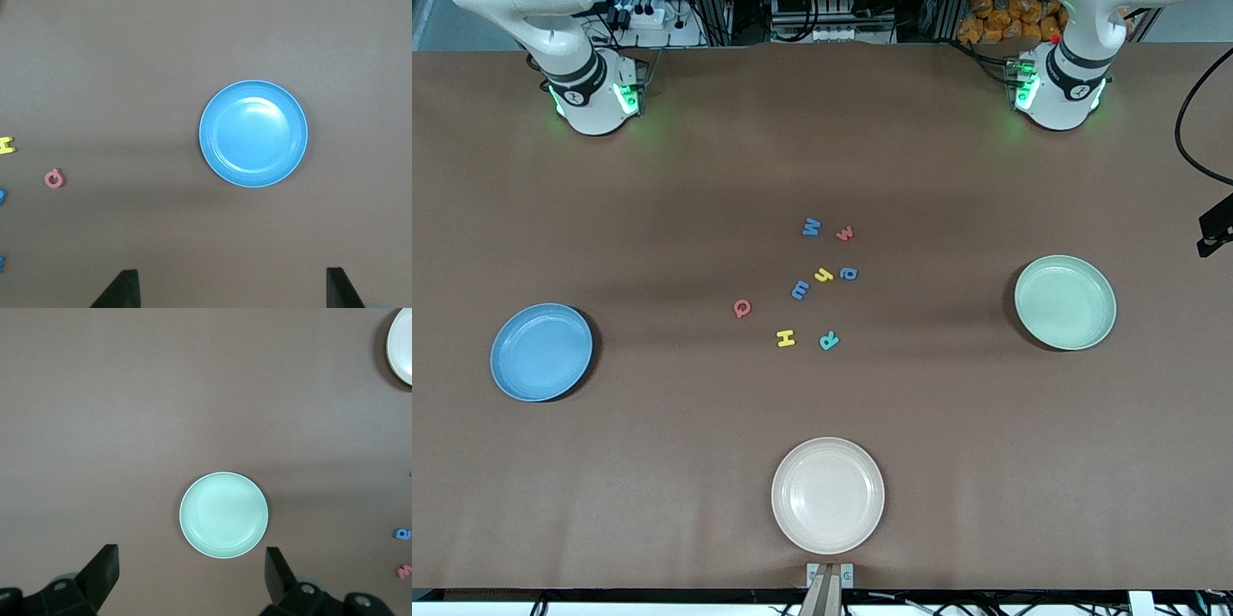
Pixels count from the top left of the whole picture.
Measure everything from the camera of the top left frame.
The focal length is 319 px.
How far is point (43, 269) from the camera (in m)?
0.639
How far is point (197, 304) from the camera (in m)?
0.657
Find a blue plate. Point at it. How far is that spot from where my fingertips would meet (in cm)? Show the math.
Where the fingertips would meet: pixel (233, 272), depth: about 16.4 cm
Blue plate: pixel (253, 132), depth: about 59.8 cm
Forward = object depth - fingertip depth = 59.8 - 16.4 = 43.4 cm
Right of the fingertips: about 0.8 cm
Down from the fingertips: about -10.5 cm
Straight-line distance = sqrt(forward^2 + right^2 + down^2) = sqrt(43.4^2 + 0.8^2 + (-10.5)^2) = 44.7 cm
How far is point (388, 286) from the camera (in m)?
0.660
